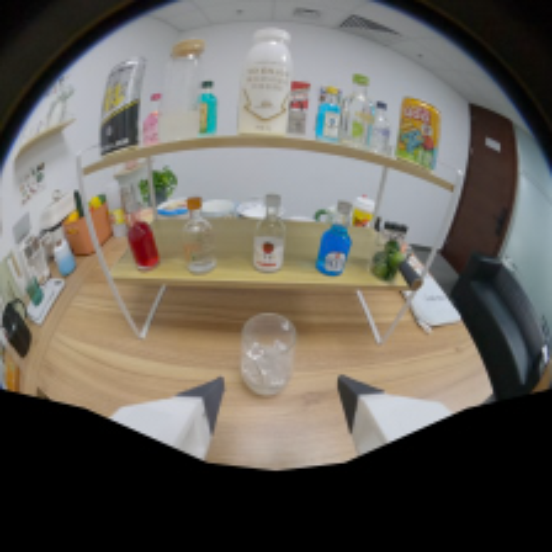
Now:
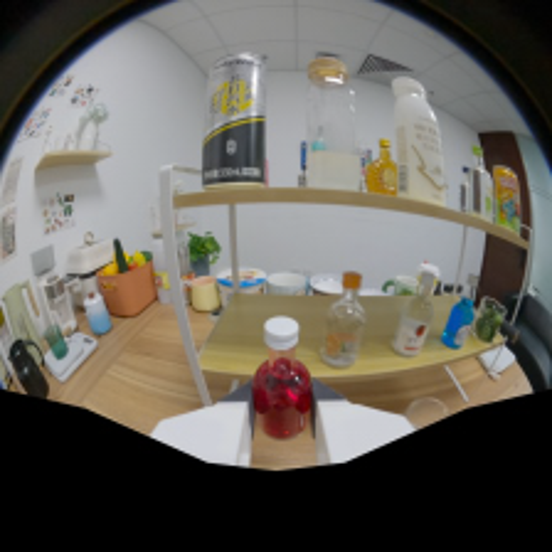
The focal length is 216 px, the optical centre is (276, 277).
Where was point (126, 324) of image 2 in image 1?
[87, 260]
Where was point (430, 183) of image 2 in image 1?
[254, 117]
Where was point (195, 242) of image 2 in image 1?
[154, 178]
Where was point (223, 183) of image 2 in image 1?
[107, 154]
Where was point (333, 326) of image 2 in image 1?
[184, 238]
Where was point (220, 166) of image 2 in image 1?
[105, 144]
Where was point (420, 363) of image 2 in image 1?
[274, 279]
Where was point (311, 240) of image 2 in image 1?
[271, 170]
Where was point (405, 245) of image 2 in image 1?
[369, 182]
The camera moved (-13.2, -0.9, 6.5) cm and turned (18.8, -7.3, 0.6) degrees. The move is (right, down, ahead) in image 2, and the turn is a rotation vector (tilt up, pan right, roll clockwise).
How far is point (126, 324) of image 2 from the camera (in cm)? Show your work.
In image 1: (87, 260)
Lens distortion: too large to triangulate
Depth by eye ≈ 53.4 cm
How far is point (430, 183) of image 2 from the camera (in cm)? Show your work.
In image 1: (254, 117)
Lens distortion: too large to triangulate
Depth by eye ≈ 13.8 cm
